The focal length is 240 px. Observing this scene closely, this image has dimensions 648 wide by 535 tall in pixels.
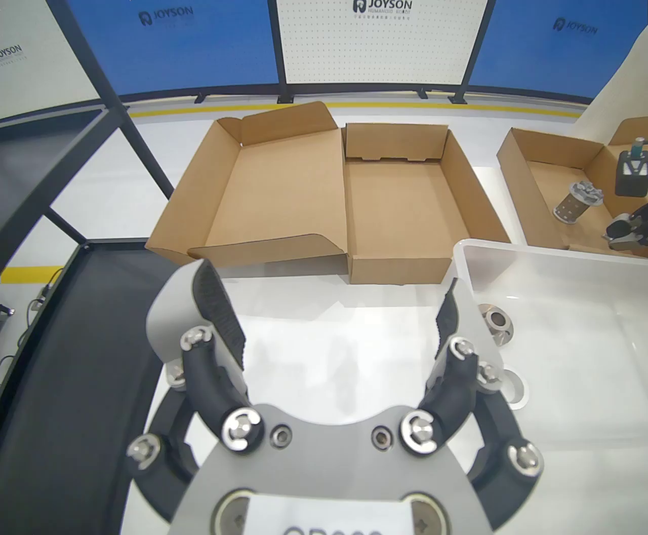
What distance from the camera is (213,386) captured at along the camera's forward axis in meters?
0.074

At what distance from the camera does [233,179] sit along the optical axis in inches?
17.15

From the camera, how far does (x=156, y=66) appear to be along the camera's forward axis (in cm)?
160.6

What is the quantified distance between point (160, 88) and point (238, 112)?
0.634 meters

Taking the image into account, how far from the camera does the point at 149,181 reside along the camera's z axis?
124.4cm

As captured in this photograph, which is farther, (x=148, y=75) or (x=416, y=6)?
(x=148, y=75)

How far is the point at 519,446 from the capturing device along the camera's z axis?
0.212ft

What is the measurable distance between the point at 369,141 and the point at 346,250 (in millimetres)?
296

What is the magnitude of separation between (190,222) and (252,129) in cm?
23.4

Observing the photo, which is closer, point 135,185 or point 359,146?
point 359,146

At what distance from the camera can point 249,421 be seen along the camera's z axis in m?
0.062

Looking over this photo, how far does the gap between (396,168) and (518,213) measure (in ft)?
0.787

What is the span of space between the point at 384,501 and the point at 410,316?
0.969 ft

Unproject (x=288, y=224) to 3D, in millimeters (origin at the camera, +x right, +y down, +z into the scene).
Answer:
(-48, -64, 358)

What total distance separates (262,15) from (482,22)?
135.4 cm

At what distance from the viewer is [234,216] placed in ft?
1.270

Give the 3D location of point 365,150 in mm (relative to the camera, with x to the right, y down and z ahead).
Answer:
(91, -242, 492)

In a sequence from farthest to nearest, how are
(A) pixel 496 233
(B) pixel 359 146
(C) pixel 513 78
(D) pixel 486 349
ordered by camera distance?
(C) pixel 513 78 → (B) pixel 359 146 → (A) pixel 496 233 → (D) pixel 486 349

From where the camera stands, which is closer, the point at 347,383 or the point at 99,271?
the point at 347,383

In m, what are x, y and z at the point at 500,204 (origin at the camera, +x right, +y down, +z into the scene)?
(0.332, -0.117, 0.437)

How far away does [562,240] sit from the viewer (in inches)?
12.57

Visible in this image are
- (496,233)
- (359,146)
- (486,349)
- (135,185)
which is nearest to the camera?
(486,349)

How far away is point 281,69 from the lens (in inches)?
64.75
